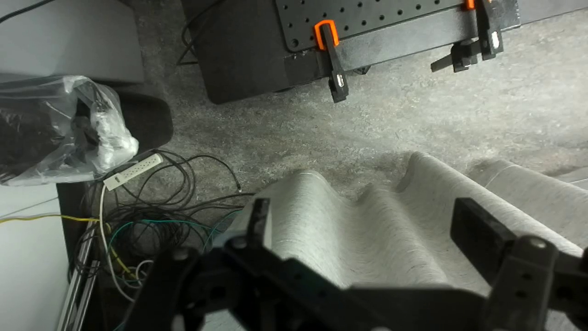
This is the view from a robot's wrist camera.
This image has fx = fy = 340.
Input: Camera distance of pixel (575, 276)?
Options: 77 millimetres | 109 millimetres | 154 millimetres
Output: 109 millimetres
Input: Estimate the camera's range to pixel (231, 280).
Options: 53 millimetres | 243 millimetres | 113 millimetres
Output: 113 millimetres
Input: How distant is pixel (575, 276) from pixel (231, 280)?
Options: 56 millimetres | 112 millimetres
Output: 112 millimetres
